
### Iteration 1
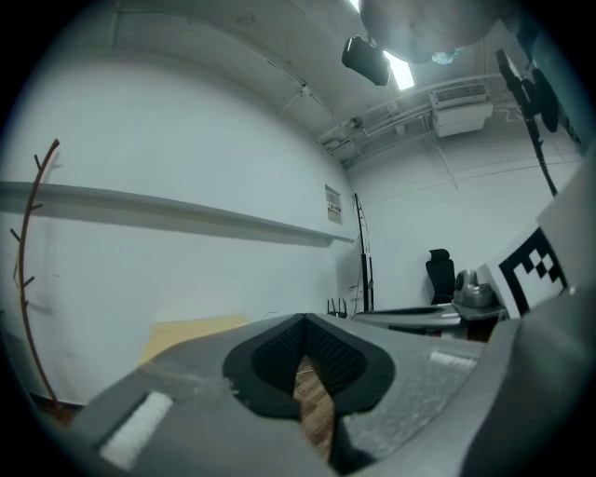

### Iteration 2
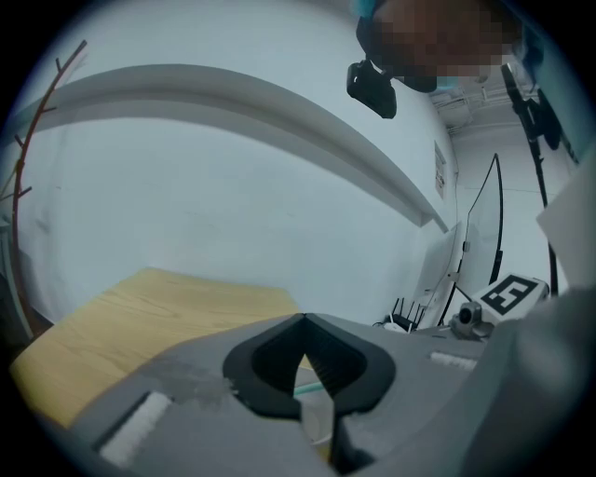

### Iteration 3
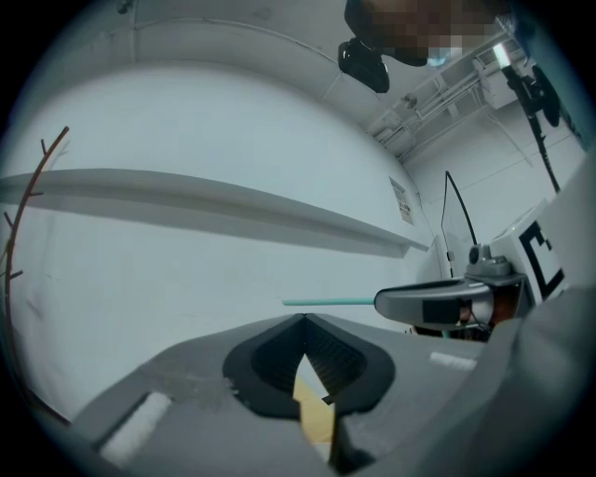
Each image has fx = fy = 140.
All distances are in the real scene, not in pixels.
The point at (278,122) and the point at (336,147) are 18.9 inches apart.
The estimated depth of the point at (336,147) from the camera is 37.8 inches.
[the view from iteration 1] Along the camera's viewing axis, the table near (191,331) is 22.2 inches out.
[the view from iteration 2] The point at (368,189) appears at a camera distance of 29.7 inches.
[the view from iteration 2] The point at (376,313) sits 38.8 inches from the camera.
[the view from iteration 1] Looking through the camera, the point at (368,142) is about 87.5 inches away.
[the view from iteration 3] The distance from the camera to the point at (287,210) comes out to 27.0 inches.
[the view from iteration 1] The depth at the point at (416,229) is 67.9 inches.
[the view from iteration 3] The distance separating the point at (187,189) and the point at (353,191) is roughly 36.4 inches.
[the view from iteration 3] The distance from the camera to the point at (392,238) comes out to 42.9 inches.
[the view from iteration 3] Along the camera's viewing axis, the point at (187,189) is 18.9 inches out.
